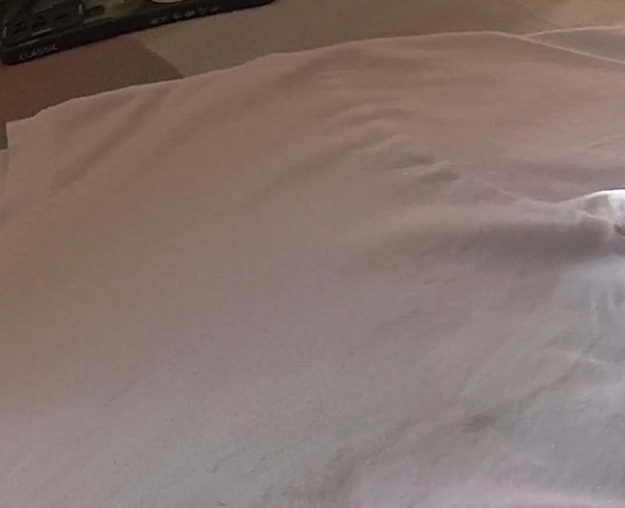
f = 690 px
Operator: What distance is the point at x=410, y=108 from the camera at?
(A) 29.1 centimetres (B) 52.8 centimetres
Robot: (A)
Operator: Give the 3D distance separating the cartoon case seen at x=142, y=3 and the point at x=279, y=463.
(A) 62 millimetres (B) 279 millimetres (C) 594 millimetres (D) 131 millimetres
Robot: (B)
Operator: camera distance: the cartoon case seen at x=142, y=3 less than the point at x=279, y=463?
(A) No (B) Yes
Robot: (A)
